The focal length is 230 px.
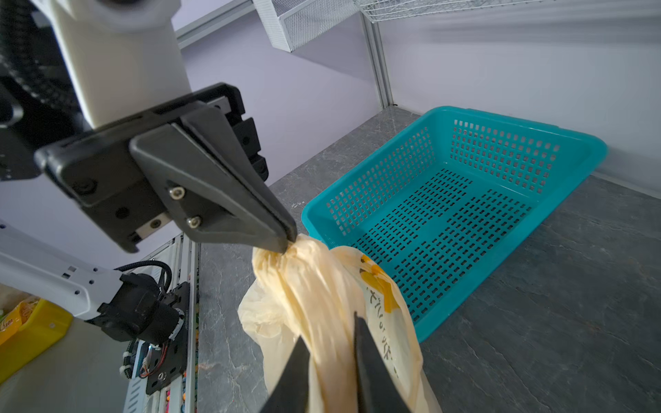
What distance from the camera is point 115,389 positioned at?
43.3 centimetres

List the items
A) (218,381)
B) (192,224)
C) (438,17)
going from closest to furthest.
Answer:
(192,224) → (218,381) → (438,17)

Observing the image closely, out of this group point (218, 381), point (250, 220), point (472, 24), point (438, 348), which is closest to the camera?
point (250, 220)

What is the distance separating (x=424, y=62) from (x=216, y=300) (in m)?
0.714

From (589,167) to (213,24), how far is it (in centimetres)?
69.0

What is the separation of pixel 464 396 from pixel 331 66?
721 mm

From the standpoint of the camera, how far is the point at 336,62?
0.679 meters

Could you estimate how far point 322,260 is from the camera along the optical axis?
0.098 m

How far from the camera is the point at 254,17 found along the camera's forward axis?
21.71 inches

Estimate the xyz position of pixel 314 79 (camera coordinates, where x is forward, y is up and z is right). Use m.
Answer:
(0.672, 0.323, -0.056)

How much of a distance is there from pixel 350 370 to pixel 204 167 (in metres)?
0.098

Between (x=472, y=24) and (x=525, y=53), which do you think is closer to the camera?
(x=525, y=53)

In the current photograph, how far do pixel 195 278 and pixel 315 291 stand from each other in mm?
591

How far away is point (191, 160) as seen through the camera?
0.107 meters

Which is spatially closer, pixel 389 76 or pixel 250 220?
pixel 250 220

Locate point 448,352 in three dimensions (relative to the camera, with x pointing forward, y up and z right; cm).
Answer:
(28.9, -18.0, 14.2)

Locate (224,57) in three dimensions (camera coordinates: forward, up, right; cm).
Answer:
(55.9, 32.0, -26.6)

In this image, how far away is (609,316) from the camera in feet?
0.845

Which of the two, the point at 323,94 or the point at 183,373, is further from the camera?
the point at 323,94

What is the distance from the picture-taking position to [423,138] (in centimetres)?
46.6

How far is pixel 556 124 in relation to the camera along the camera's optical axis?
15.81 inches

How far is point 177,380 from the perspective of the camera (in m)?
0.400

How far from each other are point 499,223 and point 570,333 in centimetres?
15.2
